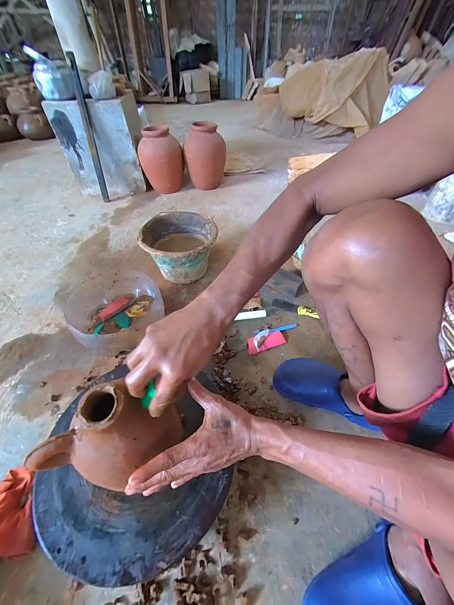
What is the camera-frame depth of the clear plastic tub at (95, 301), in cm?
69.7
